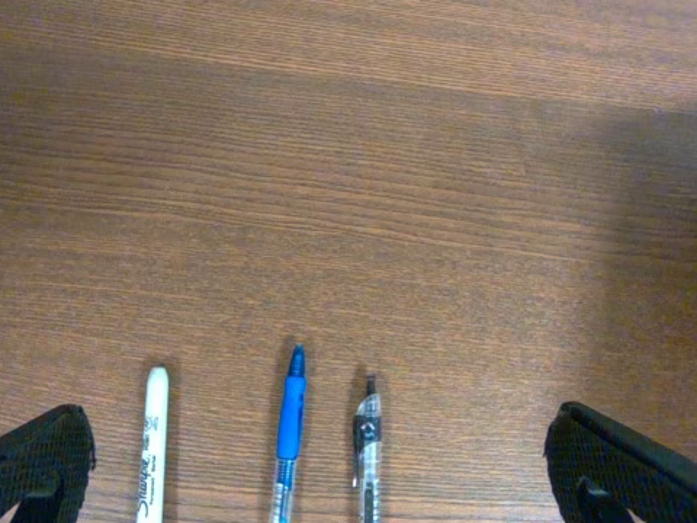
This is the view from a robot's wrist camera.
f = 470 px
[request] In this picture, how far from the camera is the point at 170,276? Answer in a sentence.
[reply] The range from the camera to the point at 170,276 is 26.2 centimetres.
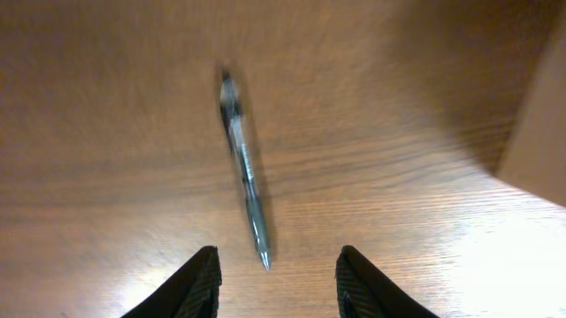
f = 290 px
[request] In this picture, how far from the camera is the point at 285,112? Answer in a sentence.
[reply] The range from the camera to the point at 285,112 is 19.2 centimetres.
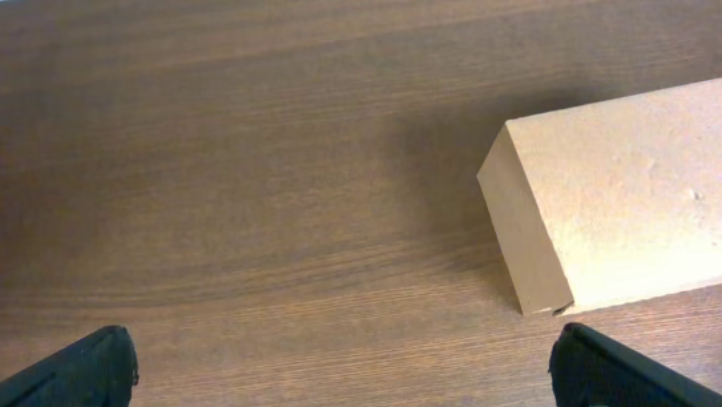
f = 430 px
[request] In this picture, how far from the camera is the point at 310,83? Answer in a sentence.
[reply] The range from the camera to the point at 310,83 is 46.0 centimetres.
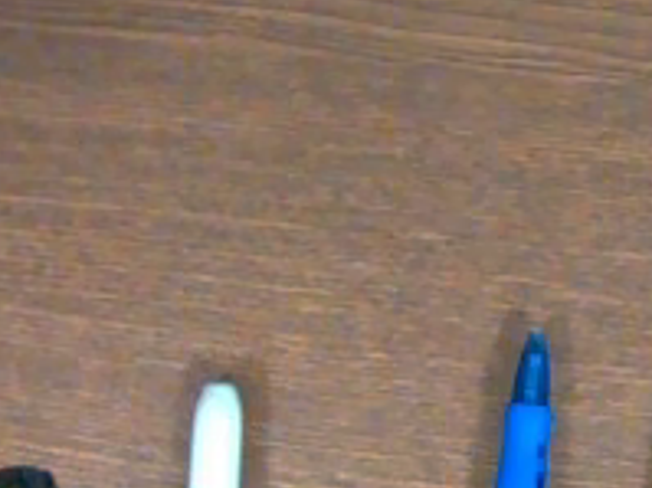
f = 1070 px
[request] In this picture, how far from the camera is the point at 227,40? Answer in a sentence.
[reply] The range from the camera to the point at 227,40 is 28.7 centimetres.
